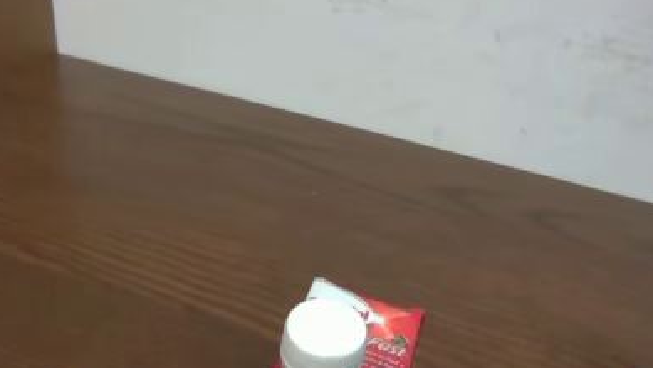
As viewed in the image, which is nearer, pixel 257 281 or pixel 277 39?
pixel 257 281

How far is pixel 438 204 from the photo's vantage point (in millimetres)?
514

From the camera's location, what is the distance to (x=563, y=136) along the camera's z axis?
575 mm

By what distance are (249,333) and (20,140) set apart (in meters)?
0.328

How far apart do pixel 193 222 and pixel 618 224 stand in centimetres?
40.2

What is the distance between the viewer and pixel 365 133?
637mm

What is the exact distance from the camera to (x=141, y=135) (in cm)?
55.9

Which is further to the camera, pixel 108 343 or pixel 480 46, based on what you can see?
pixel 480 46

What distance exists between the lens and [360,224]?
464 millimetres

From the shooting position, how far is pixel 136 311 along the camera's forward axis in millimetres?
342

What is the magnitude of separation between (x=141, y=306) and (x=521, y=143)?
1.407 ft

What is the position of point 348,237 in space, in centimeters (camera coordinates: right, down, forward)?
(1.8, 4.4, 44.4)

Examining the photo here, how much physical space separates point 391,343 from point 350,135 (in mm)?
360

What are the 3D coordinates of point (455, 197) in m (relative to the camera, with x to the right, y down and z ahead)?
(0.126, 0.014, 0.528)

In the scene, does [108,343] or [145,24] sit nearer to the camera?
[108,343]

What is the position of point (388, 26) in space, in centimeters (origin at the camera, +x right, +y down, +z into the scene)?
(6.7, -16.7, 58.8)

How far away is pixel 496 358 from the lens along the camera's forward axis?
344 millimetres

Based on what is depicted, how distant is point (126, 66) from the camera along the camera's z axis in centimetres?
71.6

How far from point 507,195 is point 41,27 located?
0.602 m

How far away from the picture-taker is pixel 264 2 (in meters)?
0.623

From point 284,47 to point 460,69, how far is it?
0.661 ft

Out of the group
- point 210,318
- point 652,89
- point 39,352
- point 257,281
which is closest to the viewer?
point 39,352

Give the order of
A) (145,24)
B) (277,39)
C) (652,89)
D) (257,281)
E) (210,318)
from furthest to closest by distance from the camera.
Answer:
(145,24)
(277,39)
(652,89)
(257,281)
(210,318)
